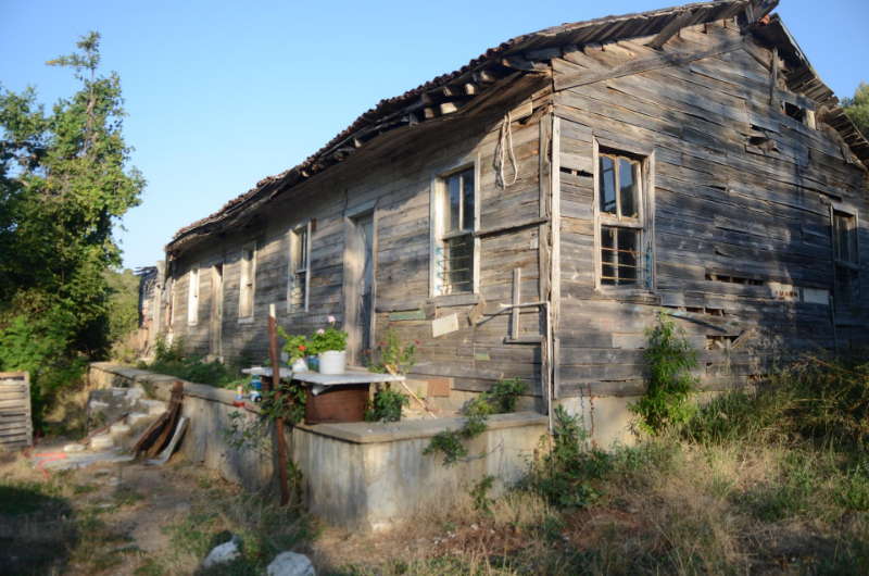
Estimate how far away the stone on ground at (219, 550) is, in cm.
431.2
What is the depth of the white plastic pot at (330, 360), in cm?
568.8
